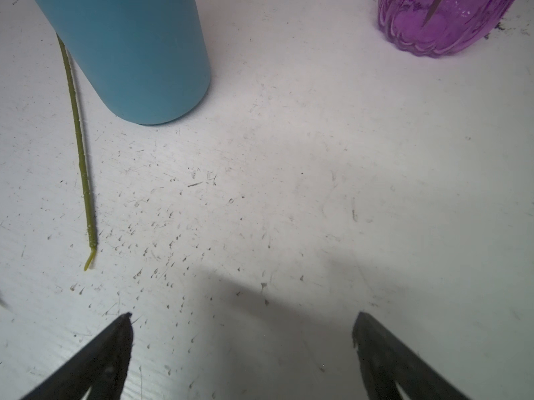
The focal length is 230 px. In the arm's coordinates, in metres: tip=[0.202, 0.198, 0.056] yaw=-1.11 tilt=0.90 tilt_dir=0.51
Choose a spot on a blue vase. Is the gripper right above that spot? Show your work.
Blue vase: pixel (134, 43)
Where the gripper would land: (248, 319)
Offset right in the picture ≈ -0.065 m
Offset up in the picture ≈ 0.145 m
Picture right, in the arm's axes = (cos(yaw), sin(yaw)) = (cos(-1.11), sin(-1.11)) = (0.445, -0.896)
Picture up, in the arm's axes = (-sin(yaw), cos(yaw)) = (0.896, 0.445)
Move = offset right × picture right + offset up × picture up = -0.065 × (0.445, -0.896) + 0.145 × (0.896, 0.445) = (0.101, 0.123) m
New position = tip + move = (0.202, 0.198) + (0.101, 0.123) = (0.303, 0.321) m
Distance to move = √(0.101² + 0.123²) = 0.159 m
Lined up (within 0.02 m)? 0.159 ≥ 0.02, so no
